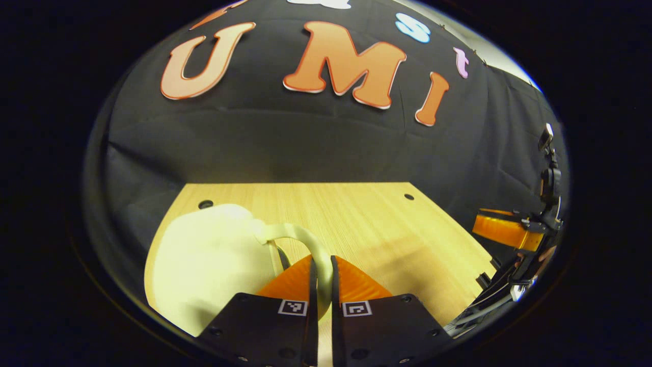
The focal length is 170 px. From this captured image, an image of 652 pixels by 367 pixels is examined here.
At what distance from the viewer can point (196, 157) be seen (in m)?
0.441

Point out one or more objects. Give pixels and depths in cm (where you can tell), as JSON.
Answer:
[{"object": "suitcase", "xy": [209, 264]}, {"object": "wooden table", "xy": [366, 225], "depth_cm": 52.3}]

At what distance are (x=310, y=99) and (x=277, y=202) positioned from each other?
407 mm

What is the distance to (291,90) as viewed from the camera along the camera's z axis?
39.5 cm

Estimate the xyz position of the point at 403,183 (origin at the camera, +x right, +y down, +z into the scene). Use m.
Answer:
(0.425, -0.022, 0.824)

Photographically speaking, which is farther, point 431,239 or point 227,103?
point 431,239

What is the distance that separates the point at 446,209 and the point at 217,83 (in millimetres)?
1425

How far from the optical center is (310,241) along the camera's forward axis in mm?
132

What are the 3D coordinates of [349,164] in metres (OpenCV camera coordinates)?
(0.096, -0.104, 0.653)

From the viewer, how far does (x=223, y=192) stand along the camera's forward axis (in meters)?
0.534

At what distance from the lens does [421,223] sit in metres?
0.548

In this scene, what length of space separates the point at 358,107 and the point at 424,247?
57.6 cm

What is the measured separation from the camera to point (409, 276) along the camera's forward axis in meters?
0.332

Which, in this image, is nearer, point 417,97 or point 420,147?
point 417,97

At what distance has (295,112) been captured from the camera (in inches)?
17.62

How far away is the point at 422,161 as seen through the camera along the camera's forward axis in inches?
27.38

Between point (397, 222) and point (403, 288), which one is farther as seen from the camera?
point (397, 222)

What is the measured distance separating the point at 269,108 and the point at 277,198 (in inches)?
13.92
